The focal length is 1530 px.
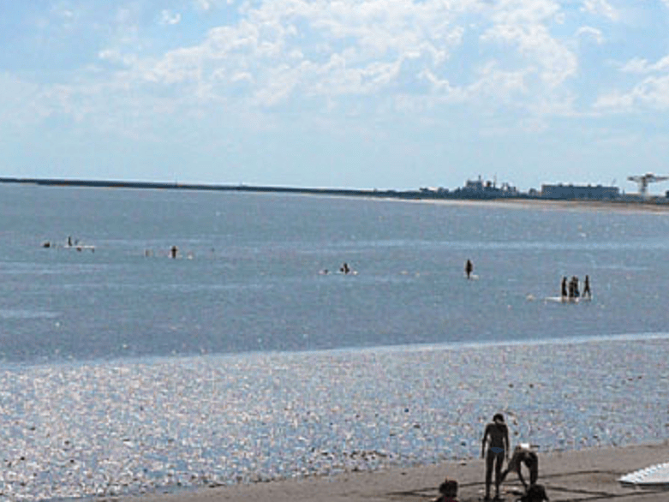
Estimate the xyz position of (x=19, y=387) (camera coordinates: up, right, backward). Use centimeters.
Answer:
(-372, -858, -4136)

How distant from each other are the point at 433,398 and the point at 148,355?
1356 centimetres

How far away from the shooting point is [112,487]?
89.9ft

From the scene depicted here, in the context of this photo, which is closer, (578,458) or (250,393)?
(578,458)

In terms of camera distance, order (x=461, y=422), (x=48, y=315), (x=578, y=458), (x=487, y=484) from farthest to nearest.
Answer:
(x=48, y=315)
(x=461, y=422)
(x=578, y=458)
(x=487, y=484)

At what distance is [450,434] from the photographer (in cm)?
3415

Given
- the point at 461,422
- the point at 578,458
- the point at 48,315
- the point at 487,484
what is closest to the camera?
the point at 487,484

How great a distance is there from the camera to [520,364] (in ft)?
161

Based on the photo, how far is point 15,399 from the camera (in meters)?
38.8

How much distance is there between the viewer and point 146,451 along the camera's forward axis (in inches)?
1228

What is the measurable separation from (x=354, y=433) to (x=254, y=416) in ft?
11.0

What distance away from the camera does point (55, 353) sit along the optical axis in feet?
167

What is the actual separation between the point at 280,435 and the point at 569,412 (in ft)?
27.0

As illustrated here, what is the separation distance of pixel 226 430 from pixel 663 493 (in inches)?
425

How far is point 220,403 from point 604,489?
14127mm

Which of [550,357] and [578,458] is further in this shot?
[550,357]

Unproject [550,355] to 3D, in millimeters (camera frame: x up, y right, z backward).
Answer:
(-3572, 7331, -52124)

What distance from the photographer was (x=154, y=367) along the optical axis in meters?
46.8

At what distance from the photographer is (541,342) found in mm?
57104

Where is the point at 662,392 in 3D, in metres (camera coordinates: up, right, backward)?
(-3.90, 9.01, -42.23)

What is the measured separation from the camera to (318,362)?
48.6 m

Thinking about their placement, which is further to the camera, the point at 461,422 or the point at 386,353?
the point at 386,353

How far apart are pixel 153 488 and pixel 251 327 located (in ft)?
112
